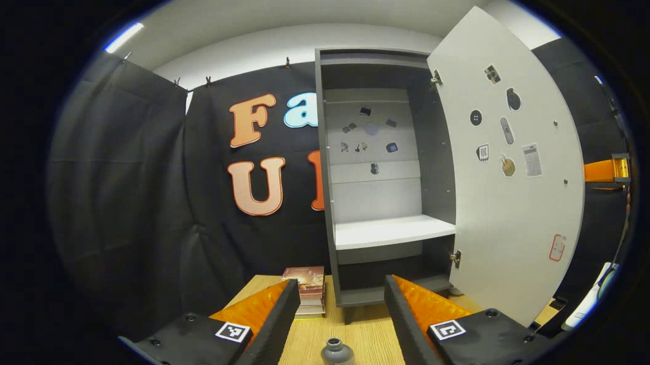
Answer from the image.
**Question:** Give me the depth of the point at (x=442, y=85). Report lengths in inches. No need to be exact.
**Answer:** 17 inches.

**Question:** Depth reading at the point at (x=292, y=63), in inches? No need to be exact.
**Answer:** Its depth is about 41 inches.

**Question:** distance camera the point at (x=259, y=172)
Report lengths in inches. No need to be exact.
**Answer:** It's roughly 38 inches from the lens.

